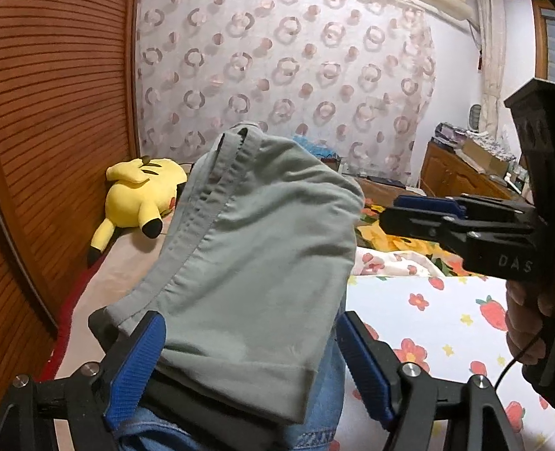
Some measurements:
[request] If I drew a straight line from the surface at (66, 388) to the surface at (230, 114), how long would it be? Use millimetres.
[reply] 1943 mm.
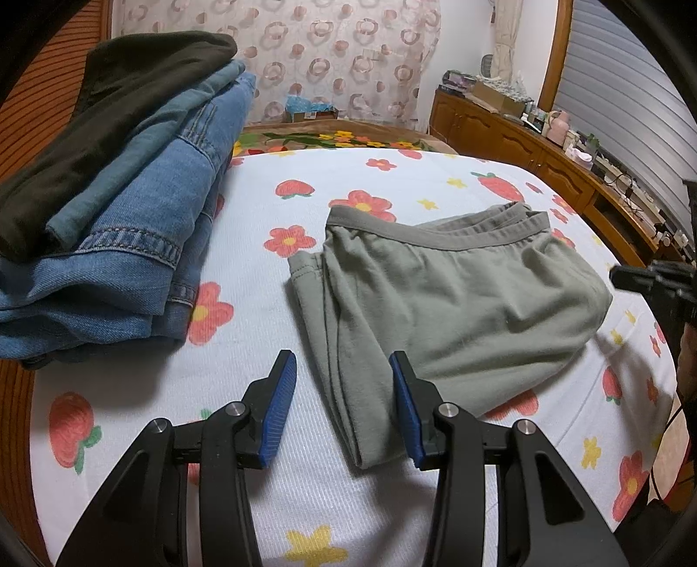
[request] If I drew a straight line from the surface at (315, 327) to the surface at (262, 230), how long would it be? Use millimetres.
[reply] 96 mm.
